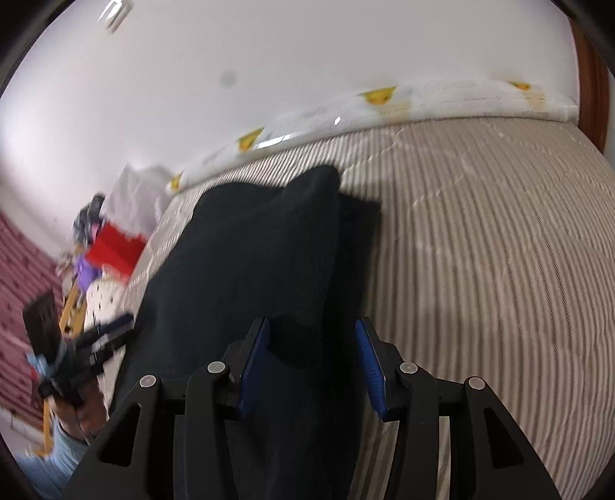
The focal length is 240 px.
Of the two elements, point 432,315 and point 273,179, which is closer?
point 432,315

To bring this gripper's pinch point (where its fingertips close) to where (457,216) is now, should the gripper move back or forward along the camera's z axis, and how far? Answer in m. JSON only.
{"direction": "forward", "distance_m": 0.059}

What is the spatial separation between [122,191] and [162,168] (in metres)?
0.133

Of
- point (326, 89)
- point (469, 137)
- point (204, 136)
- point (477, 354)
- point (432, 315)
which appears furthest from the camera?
point (204, 136)

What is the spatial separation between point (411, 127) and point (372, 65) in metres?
0.122

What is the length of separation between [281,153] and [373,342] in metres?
0.397

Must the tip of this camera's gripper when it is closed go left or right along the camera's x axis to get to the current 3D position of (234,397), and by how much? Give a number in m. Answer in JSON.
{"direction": "left", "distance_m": 0.025}

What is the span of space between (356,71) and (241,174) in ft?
0.951

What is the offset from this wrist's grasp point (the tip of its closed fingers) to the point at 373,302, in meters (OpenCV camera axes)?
(0.049, -0.005, 0.051)

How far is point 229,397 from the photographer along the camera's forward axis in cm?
6.3

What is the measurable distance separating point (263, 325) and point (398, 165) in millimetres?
245

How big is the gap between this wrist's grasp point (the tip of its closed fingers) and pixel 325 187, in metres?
0.105

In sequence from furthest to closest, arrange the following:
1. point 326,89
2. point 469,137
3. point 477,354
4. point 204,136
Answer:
point 204,136 > point 326,89 > point 469,137 > point 477,354

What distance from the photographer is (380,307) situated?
175 mm

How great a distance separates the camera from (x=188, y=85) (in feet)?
1.026

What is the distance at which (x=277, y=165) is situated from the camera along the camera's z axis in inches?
14.89

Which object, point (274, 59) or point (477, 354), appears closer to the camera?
point (477, 354)

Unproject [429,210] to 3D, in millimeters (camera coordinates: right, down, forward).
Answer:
(116, -50, 205)

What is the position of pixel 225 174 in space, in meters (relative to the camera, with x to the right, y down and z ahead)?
(-0.180, -0.186, 0.458)

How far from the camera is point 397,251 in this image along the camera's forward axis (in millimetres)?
198

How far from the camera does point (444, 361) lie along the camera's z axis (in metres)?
0.133

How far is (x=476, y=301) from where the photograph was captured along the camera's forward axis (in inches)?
5.70

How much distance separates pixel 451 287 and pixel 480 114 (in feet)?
0.969

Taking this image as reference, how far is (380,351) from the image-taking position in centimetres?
8.5

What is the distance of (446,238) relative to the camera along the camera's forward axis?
0.182 m

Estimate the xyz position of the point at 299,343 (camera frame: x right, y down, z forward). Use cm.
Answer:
(-0.6, 4.4, 12.3)
